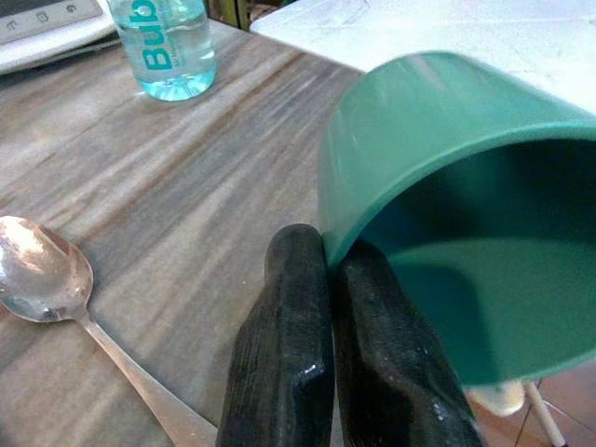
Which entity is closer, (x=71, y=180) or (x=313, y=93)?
(x=71, y=180)

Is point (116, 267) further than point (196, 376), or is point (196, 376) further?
point (116, 267)

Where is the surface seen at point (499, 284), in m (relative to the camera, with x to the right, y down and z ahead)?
(0.066, 0.022, 0.123)

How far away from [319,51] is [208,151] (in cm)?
17.8

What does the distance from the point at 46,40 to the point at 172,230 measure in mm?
241

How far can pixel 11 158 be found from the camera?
0.266 meters

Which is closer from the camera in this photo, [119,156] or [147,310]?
[147,310]

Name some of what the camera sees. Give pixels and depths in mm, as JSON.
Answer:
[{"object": "spoon", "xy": [55, 289], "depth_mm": 177}]

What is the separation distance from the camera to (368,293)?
6.7cm

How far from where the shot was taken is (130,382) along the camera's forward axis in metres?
0.160

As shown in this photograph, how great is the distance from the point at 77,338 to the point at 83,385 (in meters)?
0.024

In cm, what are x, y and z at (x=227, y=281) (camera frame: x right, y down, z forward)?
(-3.7, 3.2, 19.5)

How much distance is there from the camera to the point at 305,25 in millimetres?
413

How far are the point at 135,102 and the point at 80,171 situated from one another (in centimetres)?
8.4

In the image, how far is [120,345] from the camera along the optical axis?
17.3 centimetres

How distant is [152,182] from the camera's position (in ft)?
0.805

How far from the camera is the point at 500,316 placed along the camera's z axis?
4.62 inches

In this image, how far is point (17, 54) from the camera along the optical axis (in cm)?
31.4
